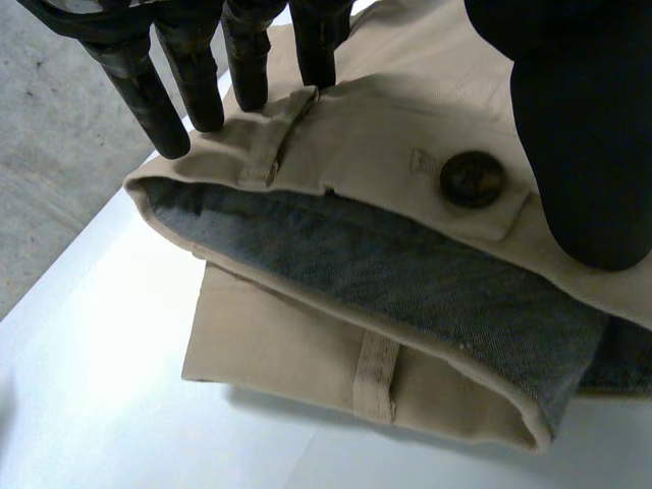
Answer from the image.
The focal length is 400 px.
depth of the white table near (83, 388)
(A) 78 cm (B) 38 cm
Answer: (B)
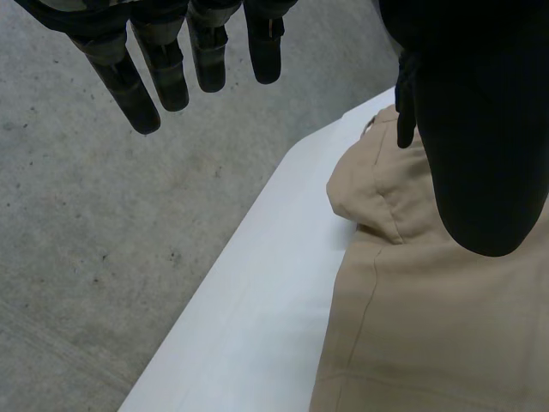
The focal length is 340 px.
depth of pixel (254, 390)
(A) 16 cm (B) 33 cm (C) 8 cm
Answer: (B)
